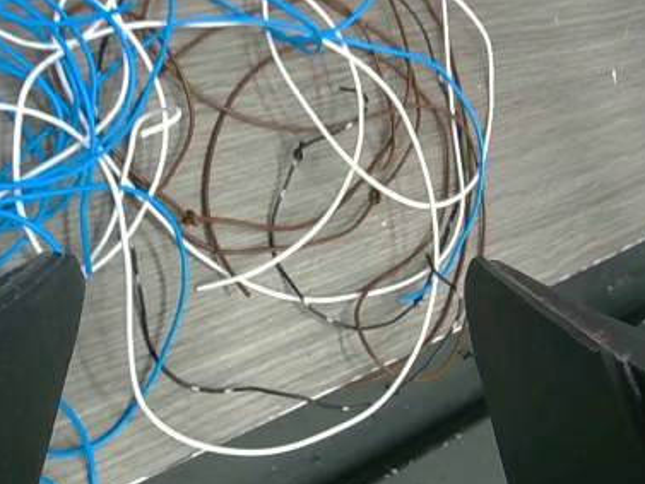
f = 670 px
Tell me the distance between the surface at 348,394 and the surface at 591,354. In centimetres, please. 19.7
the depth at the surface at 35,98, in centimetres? 21.7
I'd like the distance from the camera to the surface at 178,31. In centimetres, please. 24.6
